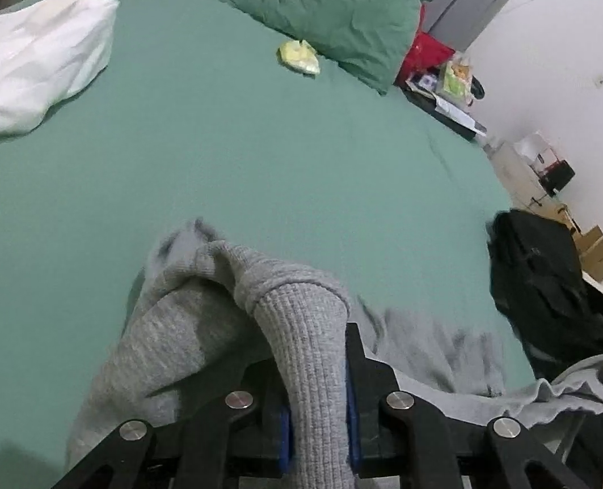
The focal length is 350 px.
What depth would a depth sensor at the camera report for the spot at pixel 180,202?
roughly 35.6cm

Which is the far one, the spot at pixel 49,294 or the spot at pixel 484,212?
the spot at pixel 484,212

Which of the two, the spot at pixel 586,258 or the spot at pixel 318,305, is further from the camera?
the spot at pixel 586,258

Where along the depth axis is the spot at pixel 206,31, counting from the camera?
roughly 66.7cm

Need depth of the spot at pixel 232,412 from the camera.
roughly 7.3cm

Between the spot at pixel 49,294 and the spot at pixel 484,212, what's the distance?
roughly 89.9cm

